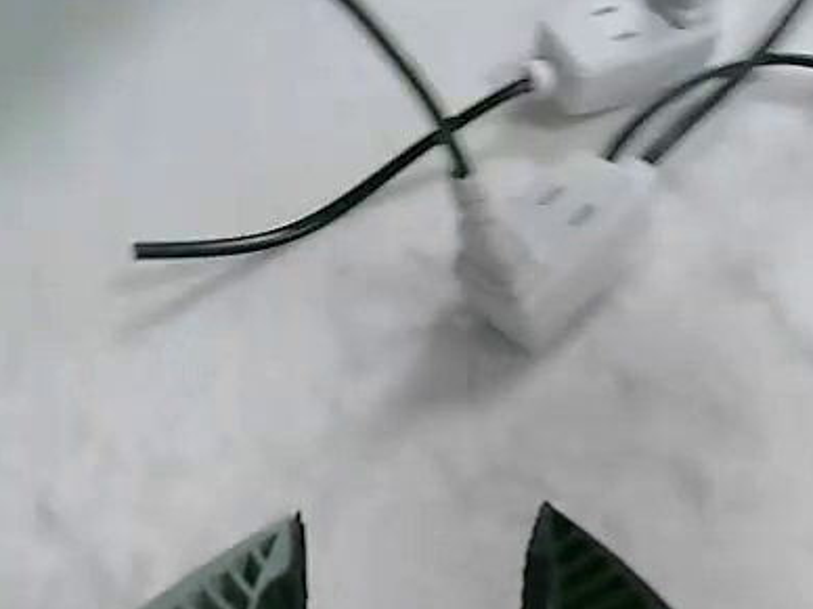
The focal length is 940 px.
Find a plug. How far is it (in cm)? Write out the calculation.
Pixel: (545, 250)
Edge pixels: (457, 257), (634, 249)
Apparent span = √((634 − 457)² + (257 − 249)²) = 177 px
Actual span ≈ 4.7 cm
Depth = focal length × actual span ÷ apparent span = 940 × 4.7 ÷ 177 = 25.0 cm
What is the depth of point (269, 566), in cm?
11.3
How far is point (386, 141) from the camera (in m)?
0.30
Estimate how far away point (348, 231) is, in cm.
28.1
